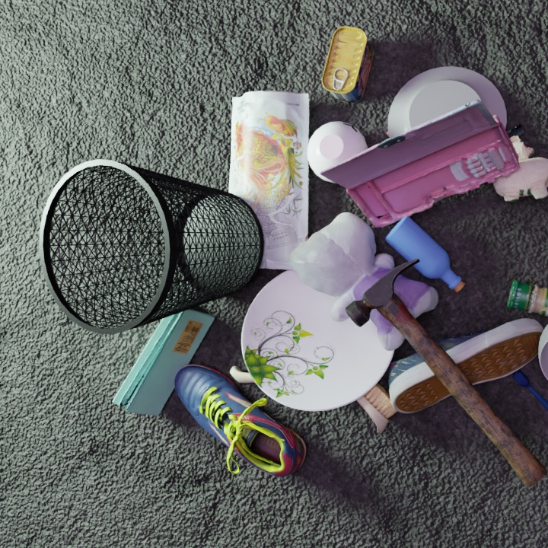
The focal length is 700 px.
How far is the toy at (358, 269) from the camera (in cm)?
100.1
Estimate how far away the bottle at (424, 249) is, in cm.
100.9
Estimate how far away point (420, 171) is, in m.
0.919
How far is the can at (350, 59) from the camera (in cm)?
104.8
